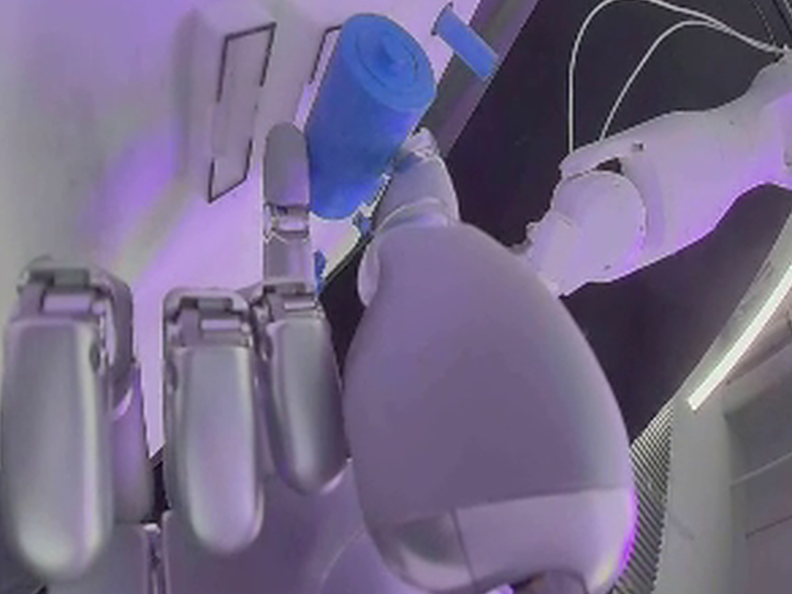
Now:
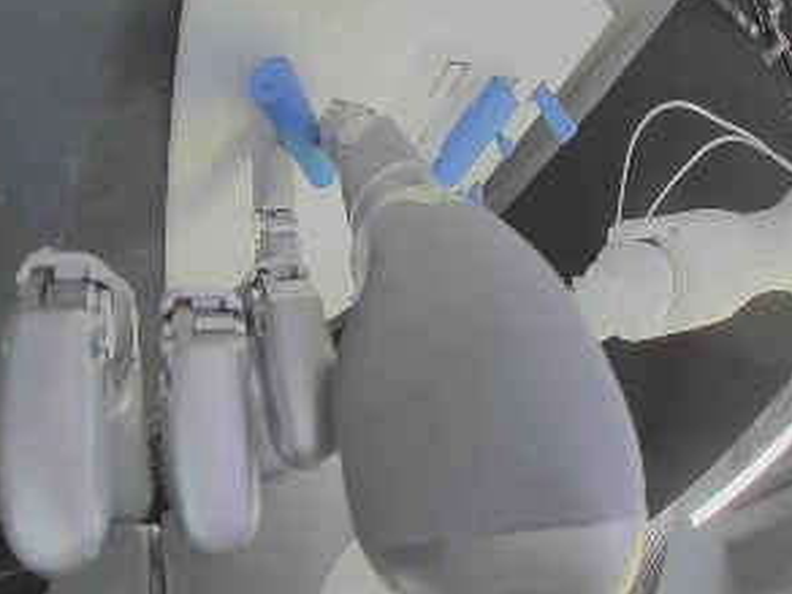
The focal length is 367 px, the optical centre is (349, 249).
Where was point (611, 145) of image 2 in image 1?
[551, 52]
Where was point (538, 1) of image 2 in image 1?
out of view
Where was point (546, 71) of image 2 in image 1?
out of view
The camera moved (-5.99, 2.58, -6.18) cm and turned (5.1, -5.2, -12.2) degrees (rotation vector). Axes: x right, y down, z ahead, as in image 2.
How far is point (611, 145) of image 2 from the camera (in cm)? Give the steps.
In image 1: (551, 52)
Lens distortion: too large to triangulate
Depth by eye: about 64.6 cm
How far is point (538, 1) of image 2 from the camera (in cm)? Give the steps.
In image 1: out of view, so can't triangulate
Depth by eye: about 18.1 cm
